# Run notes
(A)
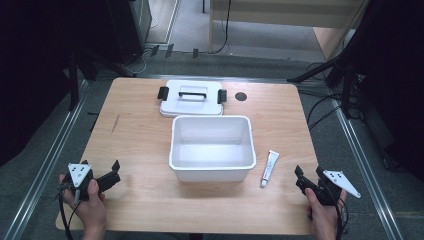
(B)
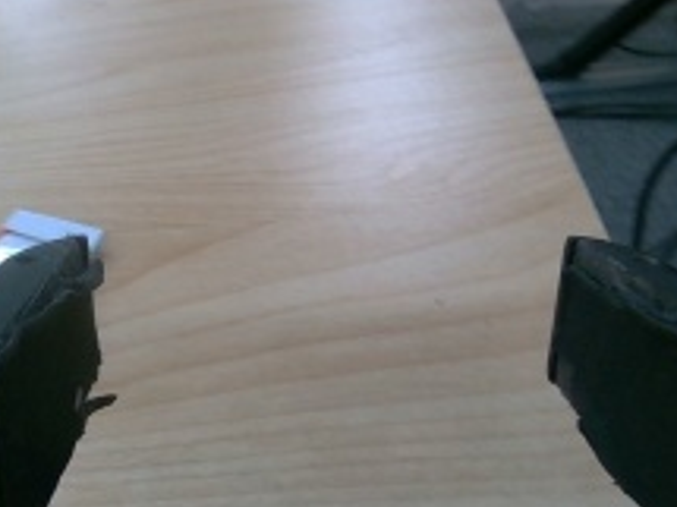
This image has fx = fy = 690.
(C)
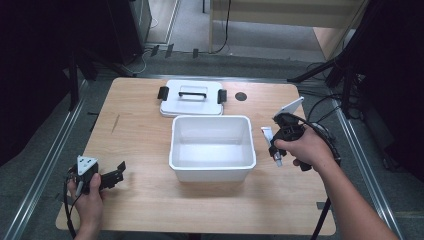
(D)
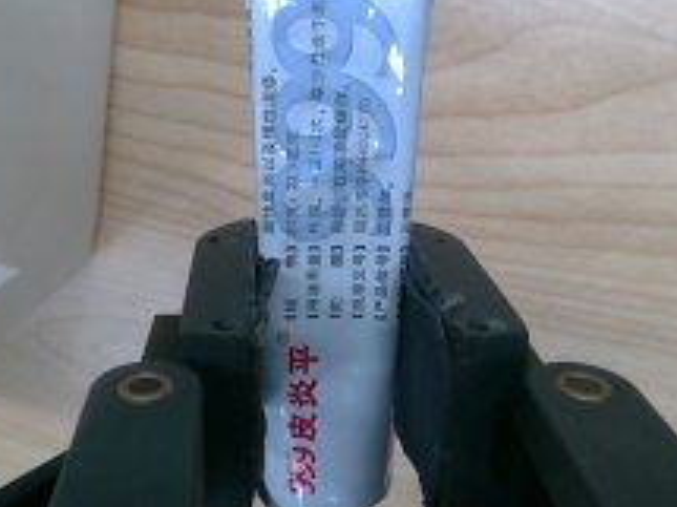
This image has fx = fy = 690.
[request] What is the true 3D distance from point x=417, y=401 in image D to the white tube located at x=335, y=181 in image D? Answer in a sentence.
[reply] The distance from point x=417, y=401 in image D to the white tube located at x=335, y=181 in image D is 3.0 cm.
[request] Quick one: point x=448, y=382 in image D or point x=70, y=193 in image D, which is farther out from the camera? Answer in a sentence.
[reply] Between point x=70, y=193 in image D and point x=448, y=382 in image D, the greater distance from the camera belongs to point x=70, y=193 in image D.
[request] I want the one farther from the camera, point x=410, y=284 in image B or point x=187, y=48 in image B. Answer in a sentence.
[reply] Looking at point x=410, y=284 in image B and point x=187, y=48 in image B, the one further back is point x=187, y=48 in image B.
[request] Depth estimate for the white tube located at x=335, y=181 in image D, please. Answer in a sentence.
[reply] The depth of the white tube located at x=335, y=181 in image D is 8.6 cm.
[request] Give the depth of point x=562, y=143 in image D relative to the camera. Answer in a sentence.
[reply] From the lens, point x=562, y=143 in image D is about 19.7 cm away.
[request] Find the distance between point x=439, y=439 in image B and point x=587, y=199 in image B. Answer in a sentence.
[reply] Taking depth into account, point x=439, y=439 in image B and point x=587, y=199 in image B are 8.5 cm apart.
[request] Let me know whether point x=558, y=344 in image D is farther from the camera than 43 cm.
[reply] no
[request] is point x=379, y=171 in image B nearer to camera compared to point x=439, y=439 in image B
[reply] no
